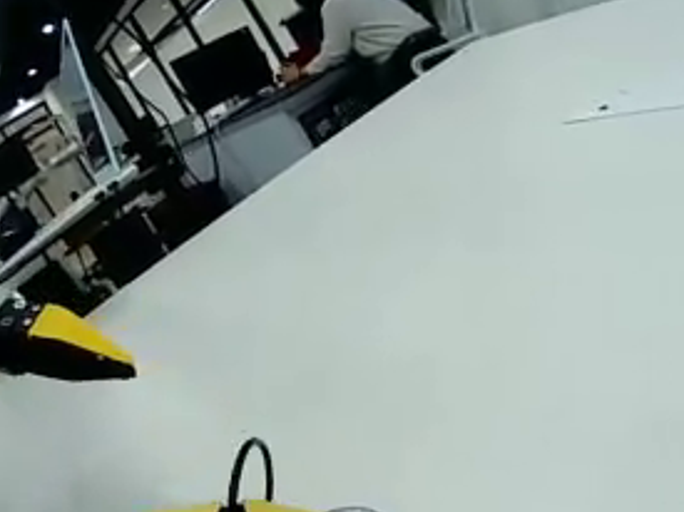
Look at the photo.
Query: camera to the point at (274, 264) distance pls
Answer in inches. Answer in JSON.
Result: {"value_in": 17.6}
Query: Distance of the point at (138, 18) from the lens, in inches? Answer in JSON.
Result: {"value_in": 180.2}
Query: If I'm looking through this camera, how far away is the point at (299, 468), in inches? Answer in JSON.
Result: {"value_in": 8.3}
Query: How far does the point at (274, 18) lie from the point of view of this shot, in inches? Answer in JSON.
Result: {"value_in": 152.9}
Query: distance from camera to the point at (633, 48), in inches? Answer in JSON.
Result: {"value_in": 20.0}
Query: Range to the point at (376, 219), in inches? Answer in JSON.
Result: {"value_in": 17.0}
Query: If I'm looking through this camera, how far away is the point at (31, 354), in inches? Answer in JSON.
Result: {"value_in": 7.4}
